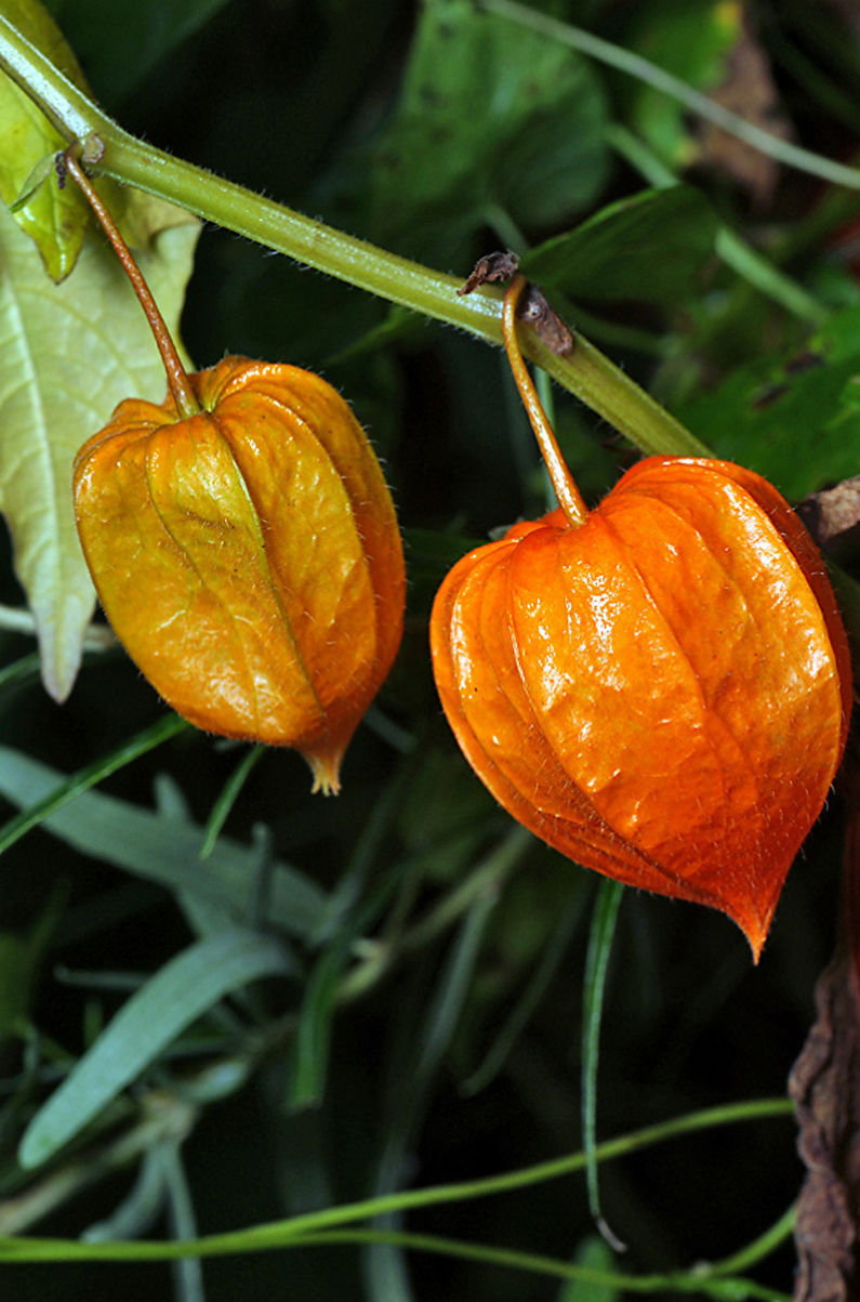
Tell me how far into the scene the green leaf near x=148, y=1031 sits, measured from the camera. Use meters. 0.257
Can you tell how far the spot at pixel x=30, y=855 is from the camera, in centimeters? 34.3
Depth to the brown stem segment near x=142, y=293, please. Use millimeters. 186
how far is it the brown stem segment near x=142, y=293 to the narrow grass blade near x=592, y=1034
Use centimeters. 10.3
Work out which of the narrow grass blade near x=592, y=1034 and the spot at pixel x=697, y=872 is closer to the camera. spot at pixel x=697, y=872
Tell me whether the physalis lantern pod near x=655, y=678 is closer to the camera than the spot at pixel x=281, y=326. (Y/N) Y.
